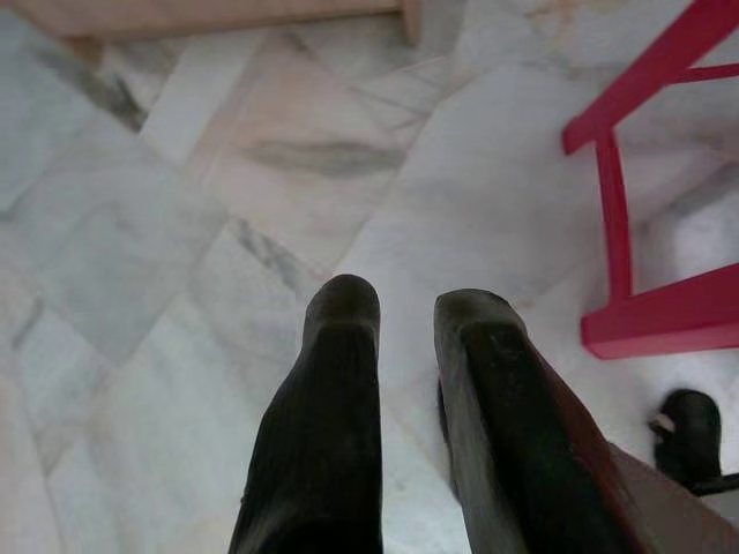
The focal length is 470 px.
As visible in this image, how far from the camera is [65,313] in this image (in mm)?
790

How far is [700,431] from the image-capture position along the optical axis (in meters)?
0.567

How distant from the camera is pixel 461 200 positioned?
679 millimetres

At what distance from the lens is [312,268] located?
706 millimetres

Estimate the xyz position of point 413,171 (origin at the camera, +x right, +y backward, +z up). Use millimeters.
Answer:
(62, -697, 157)

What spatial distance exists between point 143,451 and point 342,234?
1.491 ft

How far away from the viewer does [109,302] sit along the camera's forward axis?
773 mm

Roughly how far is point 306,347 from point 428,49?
734mm

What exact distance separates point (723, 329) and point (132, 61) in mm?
956

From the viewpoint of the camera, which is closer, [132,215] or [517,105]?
[517,105]

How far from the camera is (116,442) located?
0.734 m

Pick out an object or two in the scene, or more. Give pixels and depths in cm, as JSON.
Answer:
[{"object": "marble floor", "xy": [174, 231], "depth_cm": 76.4}]

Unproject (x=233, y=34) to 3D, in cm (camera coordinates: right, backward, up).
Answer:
(-23.7, -80.1, 41.7)

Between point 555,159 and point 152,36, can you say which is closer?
point 555,159

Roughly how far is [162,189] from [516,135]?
1.883 ft

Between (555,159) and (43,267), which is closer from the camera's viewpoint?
(555,159)

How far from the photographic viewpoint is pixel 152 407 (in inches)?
28.69

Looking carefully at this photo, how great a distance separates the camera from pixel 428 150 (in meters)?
0.696
